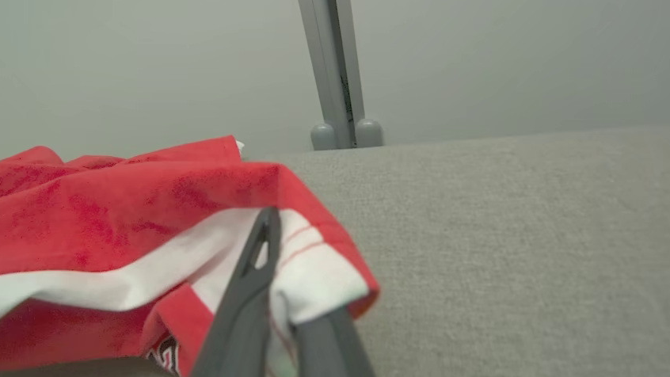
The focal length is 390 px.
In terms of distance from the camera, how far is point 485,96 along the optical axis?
0.546 m

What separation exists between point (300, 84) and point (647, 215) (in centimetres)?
44.9

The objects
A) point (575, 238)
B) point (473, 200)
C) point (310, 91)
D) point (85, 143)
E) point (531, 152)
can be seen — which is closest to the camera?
point (575, 238)

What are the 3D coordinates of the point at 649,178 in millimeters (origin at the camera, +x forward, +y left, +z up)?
(233, -175, 5)

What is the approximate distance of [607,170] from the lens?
0.244 m

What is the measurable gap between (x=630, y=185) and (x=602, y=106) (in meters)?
0.362

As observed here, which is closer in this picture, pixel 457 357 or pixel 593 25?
pixel 457 357

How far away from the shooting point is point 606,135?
29.1 cm

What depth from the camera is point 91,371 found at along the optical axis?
17.0cm

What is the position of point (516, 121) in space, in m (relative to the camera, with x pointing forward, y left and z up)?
(0.559, -0.246, 0.091)

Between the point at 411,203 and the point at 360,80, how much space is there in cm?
35.4

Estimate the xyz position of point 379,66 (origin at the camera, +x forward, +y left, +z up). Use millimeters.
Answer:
(541, -60, 166)

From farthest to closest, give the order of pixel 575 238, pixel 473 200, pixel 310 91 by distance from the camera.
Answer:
pixel 310 91
pixel 473 200
pixel 575 238

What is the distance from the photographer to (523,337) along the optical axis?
16.2 centimetres

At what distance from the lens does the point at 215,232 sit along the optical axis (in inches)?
4.94

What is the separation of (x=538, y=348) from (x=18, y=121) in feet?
2.972

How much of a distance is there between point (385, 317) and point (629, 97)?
1.681 ft

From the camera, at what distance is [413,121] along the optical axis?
0.584m

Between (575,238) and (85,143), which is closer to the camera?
(575,238)

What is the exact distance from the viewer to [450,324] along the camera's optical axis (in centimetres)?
17.0

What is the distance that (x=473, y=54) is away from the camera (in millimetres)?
514

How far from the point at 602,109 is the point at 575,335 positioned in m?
0.473
